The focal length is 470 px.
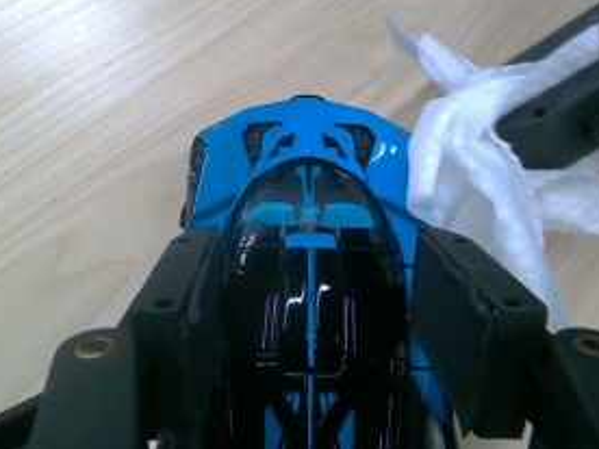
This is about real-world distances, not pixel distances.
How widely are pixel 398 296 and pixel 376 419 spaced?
2.6 centimetres

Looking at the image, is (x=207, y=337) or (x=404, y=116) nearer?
(x=207, y=337)

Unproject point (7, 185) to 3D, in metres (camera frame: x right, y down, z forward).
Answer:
(-0.097, -0.013, 0.150)

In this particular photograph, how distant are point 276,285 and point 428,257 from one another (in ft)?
0.10

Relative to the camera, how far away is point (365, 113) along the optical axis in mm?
148

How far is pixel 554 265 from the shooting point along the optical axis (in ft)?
0.48

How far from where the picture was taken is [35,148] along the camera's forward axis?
0.518ft

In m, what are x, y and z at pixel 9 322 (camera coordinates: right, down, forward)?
(-0.083, 0.028, 0.129)

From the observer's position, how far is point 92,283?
0.446 ft

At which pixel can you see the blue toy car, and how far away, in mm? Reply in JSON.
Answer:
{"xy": [307, 246], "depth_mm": 106}

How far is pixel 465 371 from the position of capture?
0.07m

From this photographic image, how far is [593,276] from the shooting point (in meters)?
0.14

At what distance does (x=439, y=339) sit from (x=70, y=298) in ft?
0.34

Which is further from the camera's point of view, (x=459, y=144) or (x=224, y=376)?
(x=459, y=144)

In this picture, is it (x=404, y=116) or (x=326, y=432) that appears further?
(x=404, y=116)

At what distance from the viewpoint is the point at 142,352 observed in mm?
66

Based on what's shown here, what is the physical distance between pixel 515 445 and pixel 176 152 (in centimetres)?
13.2

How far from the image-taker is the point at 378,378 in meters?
0.10
